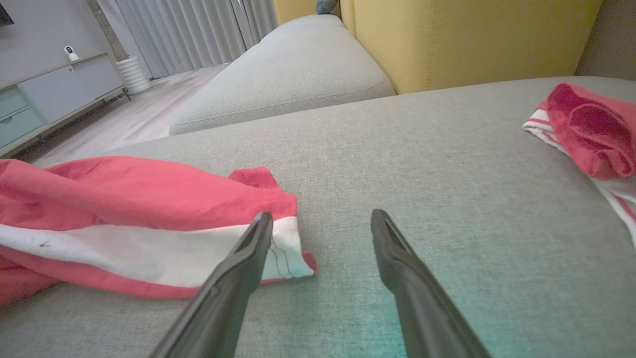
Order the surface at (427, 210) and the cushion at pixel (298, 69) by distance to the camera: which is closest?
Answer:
surface at (427, 210)
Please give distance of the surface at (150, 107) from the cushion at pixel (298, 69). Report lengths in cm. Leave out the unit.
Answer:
221.8
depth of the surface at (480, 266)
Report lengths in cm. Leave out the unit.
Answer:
12.6
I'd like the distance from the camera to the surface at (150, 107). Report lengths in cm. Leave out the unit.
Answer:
218.1
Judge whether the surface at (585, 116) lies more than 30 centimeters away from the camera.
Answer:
No
